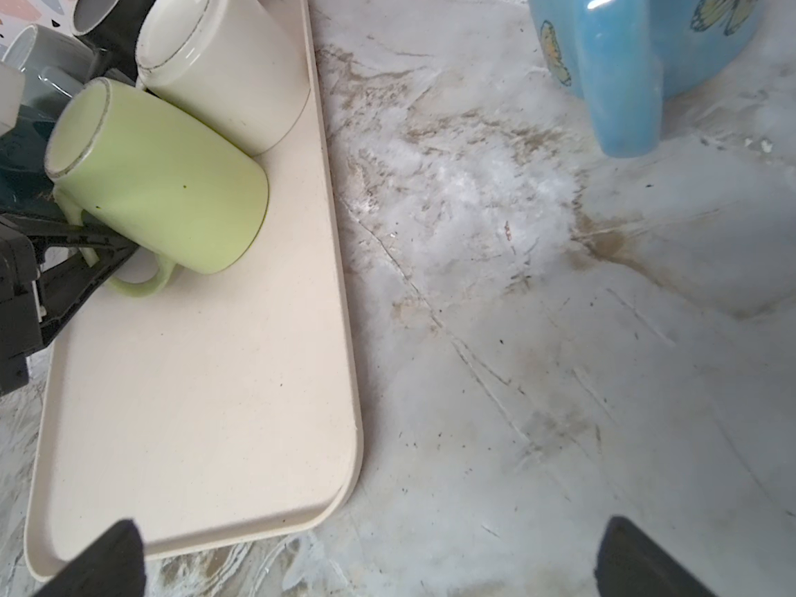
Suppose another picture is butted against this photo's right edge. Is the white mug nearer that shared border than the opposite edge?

no

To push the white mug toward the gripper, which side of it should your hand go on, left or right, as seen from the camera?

left

